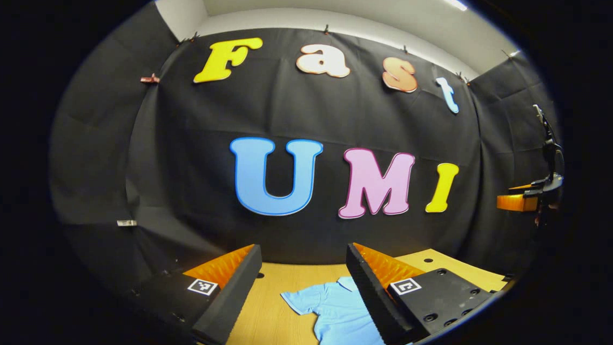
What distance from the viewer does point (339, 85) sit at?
64.2 centimetres

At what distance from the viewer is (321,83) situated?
0.628m

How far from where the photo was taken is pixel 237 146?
58.4 cm

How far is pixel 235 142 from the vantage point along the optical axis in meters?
0.582

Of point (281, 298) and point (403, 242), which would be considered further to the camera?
point (403, 242)

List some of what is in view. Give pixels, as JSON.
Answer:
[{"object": "table", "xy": [273, 316]}]

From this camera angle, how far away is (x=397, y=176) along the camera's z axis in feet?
2.261

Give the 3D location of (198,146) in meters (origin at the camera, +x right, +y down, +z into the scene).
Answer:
(-0.410, -0.111, 0.566)

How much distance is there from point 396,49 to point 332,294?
147.9 cm

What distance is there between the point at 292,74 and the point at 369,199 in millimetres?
665

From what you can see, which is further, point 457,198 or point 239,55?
point 457,198

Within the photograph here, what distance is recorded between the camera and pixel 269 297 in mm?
467

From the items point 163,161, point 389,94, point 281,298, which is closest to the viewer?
point 281,298

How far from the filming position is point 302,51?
619mm

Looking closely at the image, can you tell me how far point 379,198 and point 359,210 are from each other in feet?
0.342

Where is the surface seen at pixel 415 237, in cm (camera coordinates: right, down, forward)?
(59.9, 41.4, 76.3)

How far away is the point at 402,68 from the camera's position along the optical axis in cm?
69.0

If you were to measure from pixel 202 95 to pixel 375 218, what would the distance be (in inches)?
36.94
